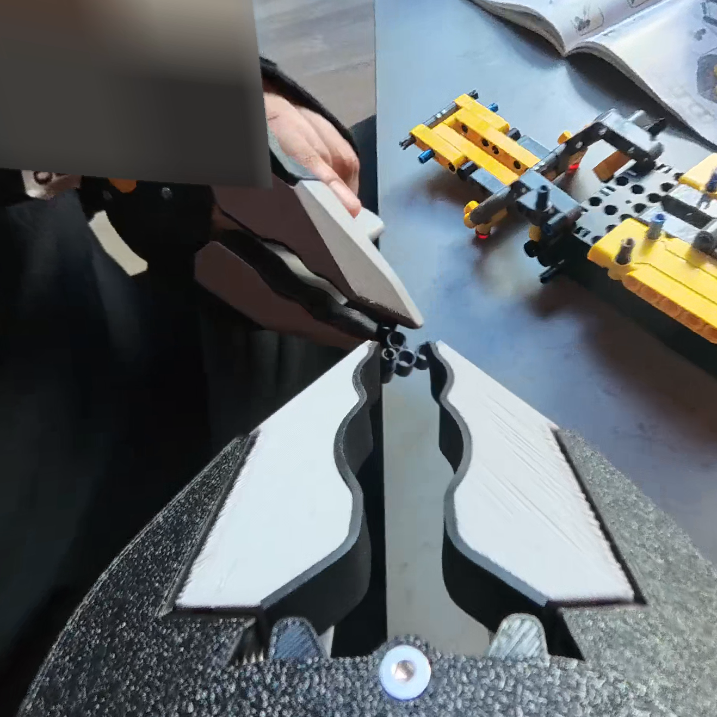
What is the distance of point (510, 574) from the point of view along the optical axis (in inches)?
2.44

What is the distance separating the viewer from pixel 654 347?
166 millimetres

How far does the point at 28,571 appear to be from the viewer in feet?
0.610

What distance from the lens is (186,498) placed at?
0.082 m

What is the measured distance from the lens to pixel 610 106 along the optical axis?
9.73 inches

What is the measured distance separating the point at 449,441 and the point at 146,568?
6.8 centimetres

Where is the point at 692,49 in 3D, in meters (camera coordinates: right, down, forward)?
(0.186, -0.169, 0.235)

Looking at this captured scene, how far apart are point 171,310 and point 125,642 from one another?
0.272 meters

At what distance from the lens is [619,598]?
0.187ft

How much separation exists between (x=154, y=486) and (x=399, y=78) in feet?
1.013

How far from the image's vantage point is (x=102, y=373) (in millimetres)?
237

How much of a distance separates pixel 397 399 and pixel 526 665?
0.143m

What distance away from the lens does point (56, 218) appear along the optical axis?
263mm

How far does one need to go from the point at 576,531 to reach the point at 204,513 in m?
0.064

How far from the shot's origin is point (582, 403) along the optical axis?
163 mm

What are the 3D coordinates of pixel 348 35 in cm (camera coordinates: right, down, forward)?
(-1.4, -129.3, 190.8)

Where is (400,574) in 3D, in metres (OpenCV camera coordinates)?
(0.016, 0.079, 0.151)
